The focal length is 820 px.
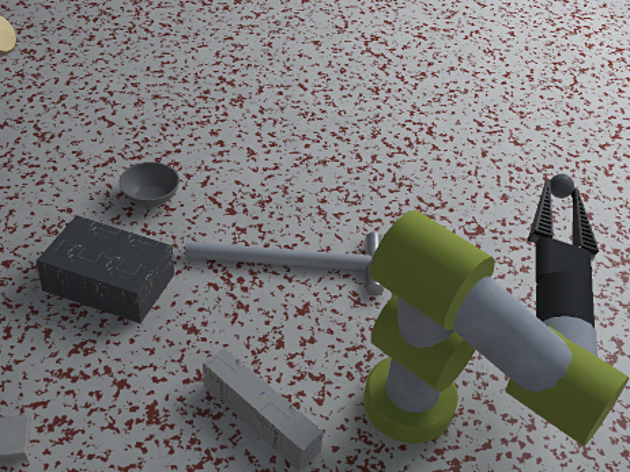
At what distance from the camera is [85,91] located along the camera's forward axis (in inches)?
61.35

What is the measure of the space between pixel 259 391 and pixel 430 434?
0.22 m

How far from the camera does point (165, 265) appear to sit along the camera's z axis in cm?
119.2

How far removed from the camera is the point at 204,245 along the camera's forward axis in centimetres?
125.4

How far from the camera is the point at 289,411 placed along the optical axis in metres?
1.03

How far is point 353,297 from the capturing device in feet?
4.05

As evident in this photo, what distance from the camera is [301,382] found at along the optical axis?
3.665 ft

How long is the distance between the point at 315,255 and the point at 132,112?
1.644 feet

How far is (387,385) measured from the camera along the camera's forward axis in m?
1.07

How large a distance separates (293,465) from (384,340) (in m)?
0.20

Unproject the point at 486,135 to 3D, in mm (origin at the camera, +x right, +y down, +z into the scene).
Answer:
(328, -192, 1559)

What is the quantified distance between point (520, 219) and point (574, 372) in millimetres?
539

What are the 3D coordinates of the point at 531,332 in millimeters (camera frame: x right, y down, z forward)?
(232, 104, 881)

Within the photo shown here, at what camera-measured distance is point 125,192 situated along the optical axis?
1.31 meters

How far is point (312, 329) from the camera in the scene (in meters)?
1.18

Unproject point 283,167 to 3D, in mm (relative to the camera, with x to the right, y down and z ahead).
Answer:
(-55, -119, 1441)
